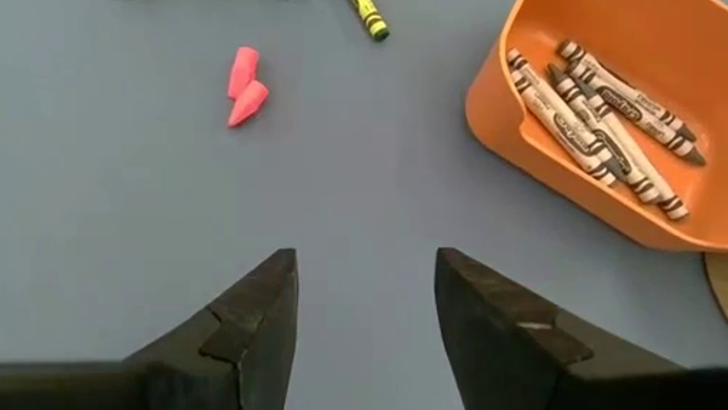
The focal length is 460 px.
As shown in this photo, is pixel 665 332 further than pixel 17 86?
Yes

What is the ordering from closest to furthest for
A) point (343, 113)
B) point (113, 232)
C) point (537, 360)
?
point (537, 360)
point (113, 232)
point (343, 113)

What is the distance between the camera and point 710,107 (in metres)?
0.257

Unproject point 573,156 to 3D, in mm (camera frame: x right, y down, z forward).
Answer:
(105, -25, 243)

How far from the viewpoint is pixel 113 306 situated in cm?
19.4

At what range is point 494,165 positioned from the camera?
0.248m

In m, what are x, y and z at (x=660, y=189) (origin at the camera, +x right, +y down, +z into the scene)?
(0.147, -0.008, 0.243)

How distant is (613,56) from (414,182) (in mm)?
133

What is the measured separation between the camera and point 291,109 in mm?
233

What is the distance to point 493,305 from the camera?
0.081m

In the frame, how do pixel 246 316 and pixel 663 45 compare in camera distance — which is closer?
pixel 246 316

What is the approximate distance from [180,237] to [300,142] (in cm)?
7.3

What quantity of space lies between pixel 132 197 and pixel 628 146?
9.64 inches

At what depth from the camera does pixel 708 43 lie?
0.771 feet

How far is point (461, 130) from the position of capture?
9.81 inches

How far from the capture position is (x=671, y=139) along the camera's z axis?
9.93 inches

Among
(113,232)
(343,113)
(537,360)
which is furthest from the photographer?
(343,113)

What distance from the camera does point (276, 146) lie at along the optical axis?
226 mm

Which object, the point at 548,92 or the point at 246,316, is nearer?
the point at 246,316

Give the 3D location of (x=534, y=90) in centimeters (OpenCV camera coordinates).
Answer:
(8.7, -5.8, 24.4)

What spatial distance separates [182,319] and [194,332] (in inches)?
5.81

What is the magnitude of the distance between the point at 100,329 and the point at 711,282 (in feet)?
0.992

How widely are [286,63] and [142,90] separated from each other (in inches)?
2.87
